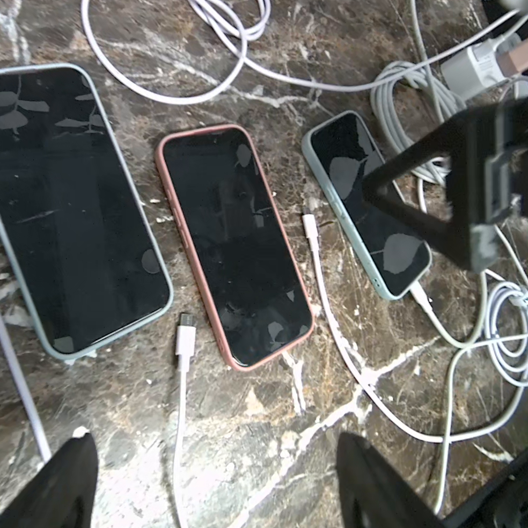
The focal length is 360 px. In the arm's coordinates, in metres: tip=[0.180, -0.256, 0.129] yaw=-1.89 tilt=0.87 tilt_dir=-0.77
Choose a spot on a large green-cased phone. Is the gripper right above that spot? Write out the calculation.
Large green-cased phone: pixel (61, 208)
Where the gripper would land: (116, 405)
Offset right in the image ~ -0.039 m
Offset up in the image ~ 0.098 m
Image right, in the arm's axes = (cos(yaw), sin(yaw)) = (cos(-1.89), sin(-1.89)) = (-0.314, -0.949)
Image up, in the arm's axes = (-sin(yaw), cos(yaw)) = (0.949, -0.314)
Move = offset right * image right + offset up * image up = -0.039 * (-0.314, -0.949) + 0.098 * (0.949, -0.314) = (0.105, 0.006) m
Goal = tip + move = (0.180, -0.256) + (0.105, 0.006) = (0.285, -0.250) m
Distance to move = sqrt(0.105**2 + 0.006**2) = 0.105 m
Lined up (within 0.02 m)? 0.105 >= 0.02, so no
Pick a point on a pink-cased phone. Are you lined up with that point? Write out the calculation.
Pink-cased phone: pixel (234, 244)
Where the gripper would land: (116, 405)
Offset right in the image ~ 0.069 m
Offset up in the image ~ 0.091 m
Image right, in the arm's axes = (cos(yaw), sin(yaw)) = (cos(-1.89), sin(-1.89)) = (-0.314, -0.949)
Image up, in the arm's axes = (-sin(yaw), cos(yaw)) = (0.949, -0.314)
Move = offset right * image right + offset up * image up = 0.069 * (-0.314, -0.949) + 0.091 * (0.949, -0.314) = (0.065, -0.094) m
Goal = tip + move = (0.180, -0.256) + (0.065, -0.094) = (0.245, -0.350) m
Distance to move = sqrt(0.065**2 + (-0.094)**2) = 0.114 m
Lined up (within 0.02 m)? 0.114 >= 0.02, so no
